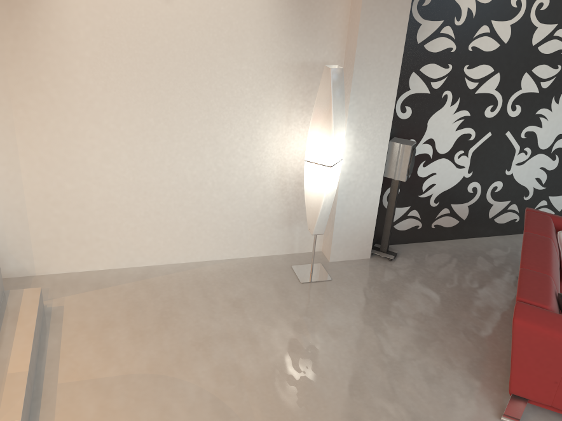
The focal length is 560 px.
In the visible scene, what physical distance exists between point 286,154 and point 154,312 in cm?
168

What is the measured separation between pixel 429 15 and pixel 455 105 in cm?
84

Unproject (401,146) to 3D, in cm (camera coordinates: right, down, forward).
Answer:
(101, -54, 476)

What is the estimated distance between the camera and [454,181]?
5360 millimetres

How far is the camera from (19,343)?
3.51m

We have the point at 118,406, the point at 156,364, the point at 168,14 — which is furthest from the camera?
the point at 168,14

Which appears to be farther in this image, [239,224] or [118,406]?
[239,224]

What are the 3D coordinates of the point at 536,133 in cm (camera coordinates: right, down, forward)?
(240, -72, 539)

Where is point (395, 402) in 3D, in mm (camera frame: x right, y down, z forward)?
(721, 1219, 3580)

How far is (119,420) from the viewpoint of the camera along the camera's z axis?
3.28 metres

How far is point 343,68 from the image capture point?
455cm

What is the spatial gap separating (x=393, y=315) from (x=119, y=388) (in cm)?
213

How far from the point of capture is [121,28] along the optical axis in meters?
3.95

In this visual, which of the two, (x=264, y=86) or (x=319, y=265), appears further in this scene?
(x=319, y=265)

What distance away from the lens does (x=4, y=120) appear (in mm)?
3986

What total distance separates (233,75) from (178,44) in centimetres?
47

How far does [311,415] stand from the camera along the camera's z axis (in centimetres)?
343

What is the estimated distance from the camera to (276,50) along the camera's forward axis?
4.33 meters

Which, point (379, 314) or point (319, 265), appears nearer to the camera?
point (379, 314)

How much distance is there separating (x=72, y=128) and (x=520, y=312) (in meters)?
3.28

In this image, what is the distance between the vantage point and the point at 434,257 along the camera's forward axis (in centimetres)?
532

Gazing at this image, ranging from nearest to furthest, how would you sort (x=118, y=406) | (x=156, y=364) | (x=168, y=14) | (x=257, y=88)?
(x=118, y=406) < (x=156, y=364) < (x=168, y=14) < (x=257, y=88)

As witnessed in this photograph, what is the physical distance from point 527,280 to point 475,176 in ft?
6.47
